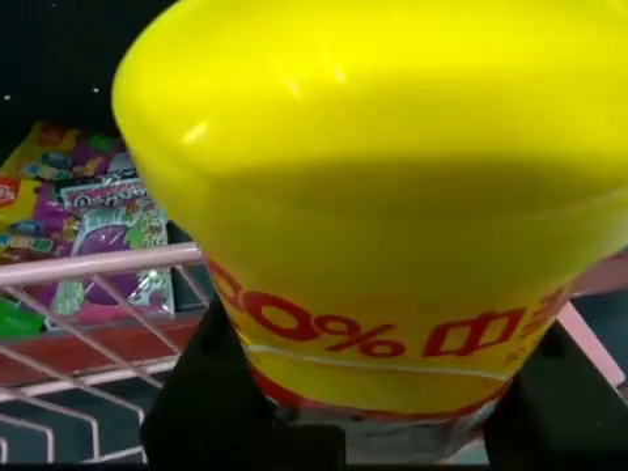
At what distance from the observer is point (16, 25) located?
16.05 inches

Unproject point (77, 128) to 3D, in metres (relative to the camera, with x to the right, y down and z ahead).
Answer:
(-0.268, -0.121, 0.497)

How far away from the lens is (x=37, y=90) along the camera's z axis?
460 millimetres

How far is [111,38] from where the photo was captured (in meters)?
0.429

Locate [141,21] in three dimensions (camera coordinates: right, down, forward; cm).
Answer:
(-16.5, -20.5, 41.8)

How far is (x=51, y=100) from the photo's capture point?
0.470 m

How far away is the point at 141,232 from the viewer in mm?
396

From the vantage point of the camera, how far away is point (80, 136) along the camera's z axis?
1.602 feet

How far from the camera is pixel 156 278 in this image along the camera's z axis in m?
0.373

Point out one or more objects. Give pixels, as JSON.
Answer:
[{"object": "canister", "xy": [414, 223]}]

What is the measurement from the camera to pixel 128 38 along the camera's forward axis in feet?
1.406
